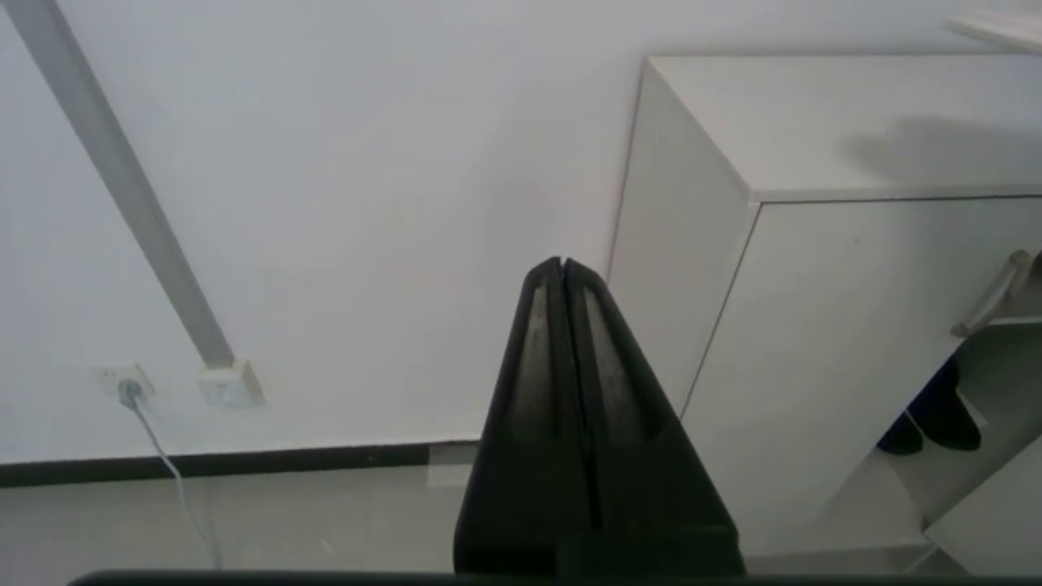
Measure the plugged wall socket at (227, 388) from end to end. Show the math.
True size ≈ 8.6 cm
Edge pixels: (204, 395), (255, 380)
Size in pixels = √((255 − 204)² + (395 − 380)²) = 53 px
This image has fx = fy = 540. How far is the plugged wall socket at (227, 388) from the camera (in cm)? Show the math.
Distance = focal length × true size / size in pixels = 540 × 8.6 / 53 = 87.6 cm
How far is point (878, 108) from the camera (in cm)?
45.4
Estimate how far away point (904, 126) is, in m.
0.428
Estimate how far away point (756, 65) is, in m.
0.533
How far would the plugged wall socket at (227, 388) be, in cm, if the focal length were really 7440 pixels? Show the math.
Distance = focal length × true size / size in pixels = 7440 × 8.6 / 53 = 1207.2 cm
